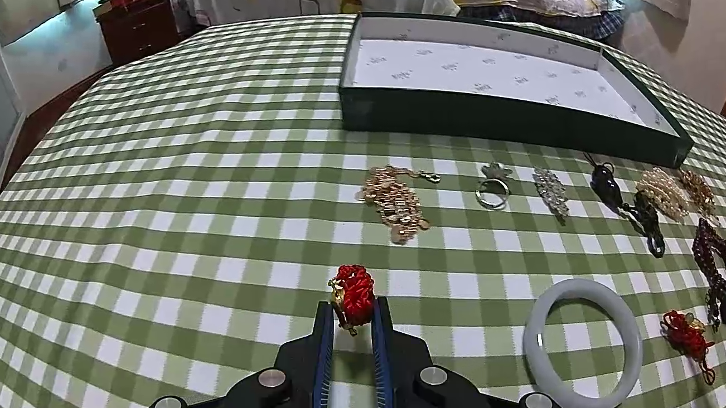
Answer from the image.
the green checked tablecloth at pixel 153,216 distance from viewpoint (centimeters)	19
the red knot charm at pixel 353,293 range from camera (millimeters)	110
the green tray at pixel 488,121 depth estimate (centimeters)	22
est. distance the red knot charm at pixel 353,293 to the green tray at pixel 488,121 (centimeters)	17
